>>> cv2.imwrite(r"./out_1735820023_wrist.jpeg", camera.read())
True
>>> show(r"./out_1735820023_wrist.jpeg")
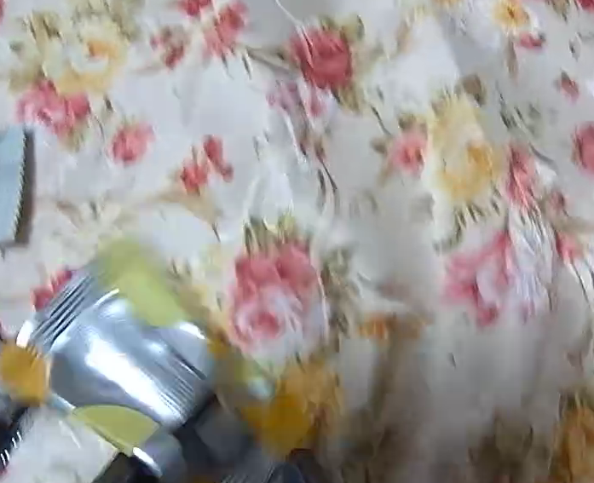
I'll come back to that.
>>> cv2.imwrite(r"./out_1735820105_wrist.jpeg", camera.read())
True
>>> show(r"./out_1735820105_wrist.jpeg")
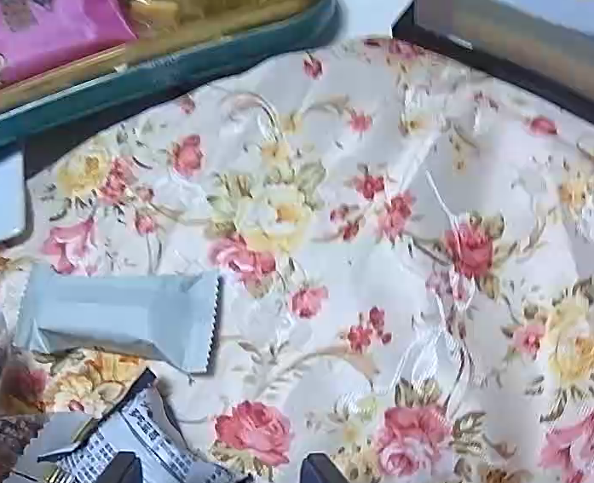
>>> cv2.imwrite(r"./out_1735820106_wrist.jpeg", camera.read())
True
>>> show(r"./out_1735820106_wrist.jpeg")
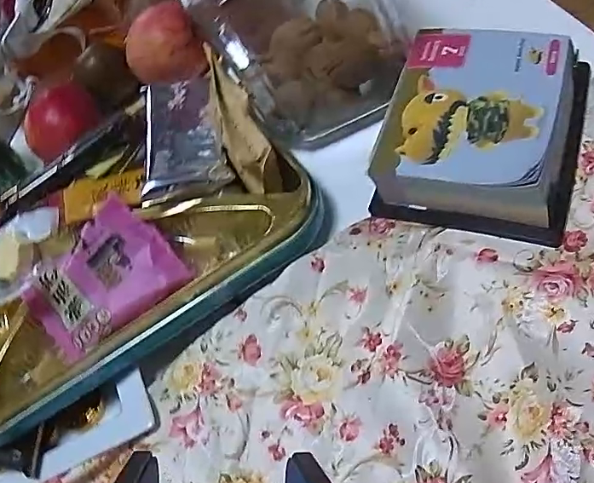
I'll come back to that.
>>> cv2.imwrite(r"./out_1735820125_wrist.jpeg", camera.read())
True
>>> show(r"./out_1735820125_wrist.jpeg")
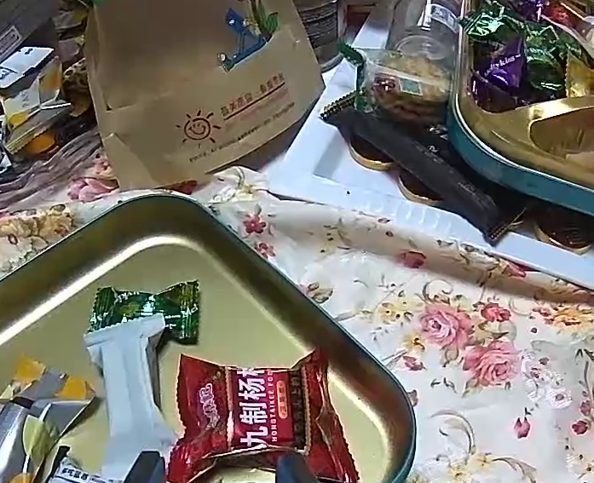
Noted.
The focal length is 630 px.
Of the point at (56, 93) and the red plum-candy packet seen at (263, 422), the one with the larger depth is the point at (56, 93).
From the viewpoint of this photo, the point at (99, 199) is 0.35 meters away.
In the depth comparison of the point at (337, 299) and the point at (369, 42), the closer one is the point at (337, 299).
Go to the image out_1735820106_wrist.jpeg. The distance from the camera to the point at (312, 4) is 0.37 meters.
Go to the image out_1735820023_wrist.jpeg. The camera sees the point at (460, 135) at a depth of 0.18 meters.
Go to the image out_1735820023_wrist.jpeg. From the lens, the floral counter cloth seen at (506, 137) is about 0.18 meters away.
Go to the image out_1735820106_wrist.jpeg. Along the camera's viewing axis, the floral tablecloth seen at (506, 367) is 0.32 meters out.
